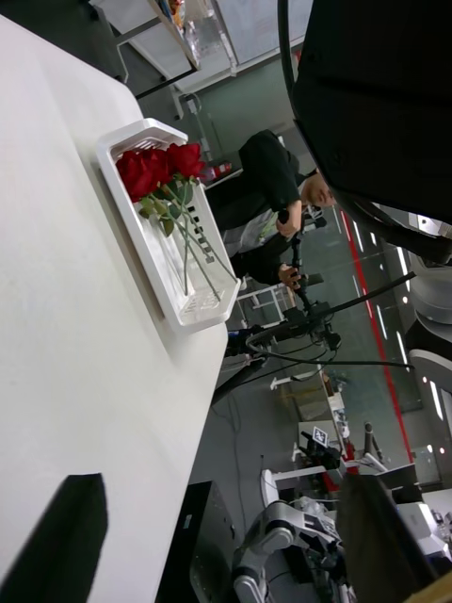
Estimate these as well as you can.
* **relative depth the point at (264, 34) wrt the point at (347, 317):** -2.15 metres
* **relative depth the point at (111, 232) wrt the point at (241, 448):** -2.70 metres
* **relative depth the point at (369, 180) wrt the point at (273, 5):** -3.36 metres
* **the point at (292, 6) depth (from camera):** 3.63 metres
